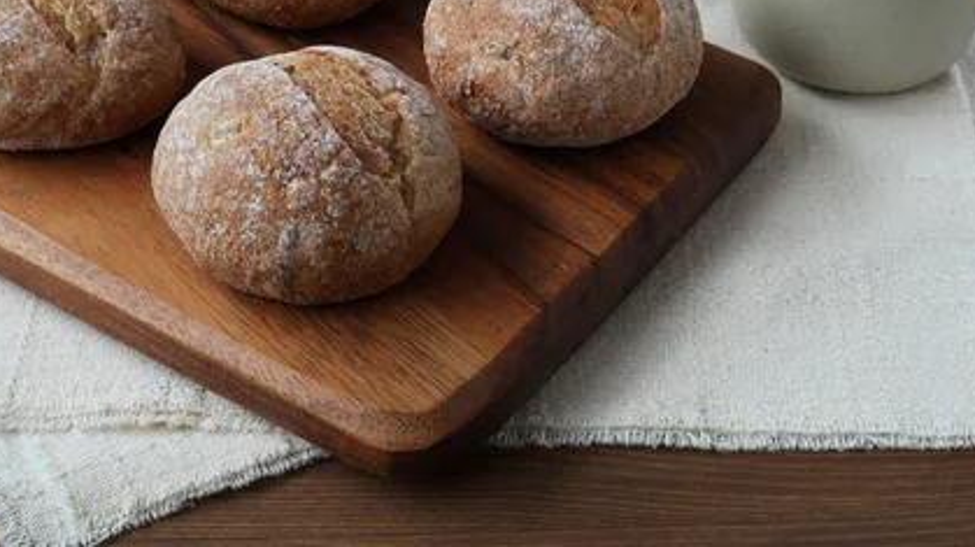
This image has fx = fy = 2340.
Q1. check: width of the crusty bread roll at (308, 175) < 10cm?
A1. yes

